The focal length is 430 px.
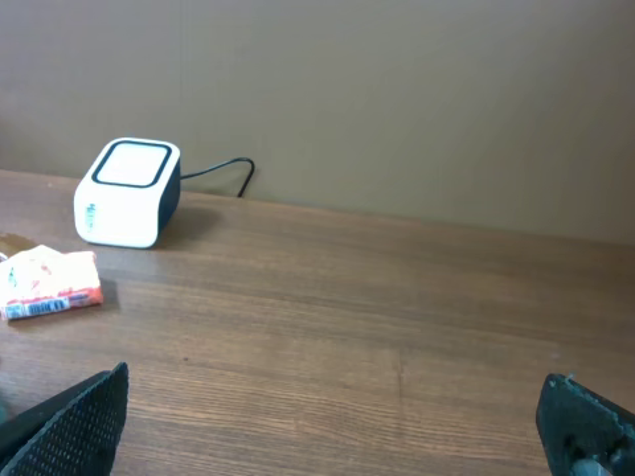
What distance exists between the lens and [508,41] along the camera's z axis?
1.715 ft

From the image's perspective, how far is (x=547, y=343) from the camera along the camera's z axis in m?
0.41

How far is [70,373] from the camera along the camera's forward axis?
0.32 meters

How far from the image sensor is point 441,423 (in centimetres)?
31.0

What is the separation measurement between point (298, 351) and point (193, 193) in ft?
1.16

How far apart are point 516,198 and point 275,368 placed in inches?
17.82

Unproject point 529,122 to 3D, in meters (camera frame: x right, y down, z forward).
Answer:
(0.286, -0.156, 0.565)

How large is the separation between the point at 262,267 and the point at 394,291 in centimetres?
14.5

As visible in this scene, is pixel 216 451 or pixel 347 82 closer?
pixel 216 451

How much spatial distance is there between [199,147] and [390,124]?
0.27 m

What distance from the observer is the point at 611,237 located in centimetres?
63.2

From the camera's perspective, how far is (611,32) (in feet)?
1.68

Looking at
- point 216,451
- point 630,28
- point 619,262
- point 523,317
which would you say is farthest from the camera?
point 619,262

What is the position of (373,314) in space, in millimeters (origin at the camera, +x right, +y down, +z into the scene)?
(55, 74, 419)

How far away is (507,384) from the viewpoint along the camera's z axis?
0.35m

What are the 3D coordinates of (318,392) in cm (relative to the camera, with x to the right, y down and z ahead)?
(0.1, 11.7, 32.6)

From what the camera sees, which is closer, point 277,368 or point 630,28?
point 277,368

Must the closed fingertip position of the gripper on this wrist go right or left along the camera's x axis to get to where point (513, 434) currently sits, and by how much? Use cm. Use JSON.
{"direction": "right", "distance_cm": 14.1}

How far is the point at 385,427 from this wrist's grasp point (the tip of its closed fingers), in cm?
23.6

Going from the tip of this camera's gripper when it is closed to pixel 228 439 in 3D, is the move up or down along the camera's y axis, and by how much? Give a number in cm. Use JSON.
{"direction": "down", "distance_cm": 9.8}

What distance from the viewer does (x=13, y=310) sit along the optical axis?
0.35 m

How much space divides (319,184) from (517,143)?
0.28m

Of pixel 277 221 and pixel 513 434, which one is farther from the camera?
pixel 277 221

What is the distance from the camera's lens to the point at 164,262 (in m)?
0.46

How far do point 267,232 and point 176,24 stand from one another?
284mm

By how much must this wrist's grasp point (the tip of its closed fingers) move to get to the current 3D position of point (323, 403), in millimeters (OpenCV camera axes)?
(2, 88, 221)

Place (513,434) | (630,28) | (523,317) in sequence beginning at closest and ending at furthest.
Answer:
(513,434), (523,317), (630,28)
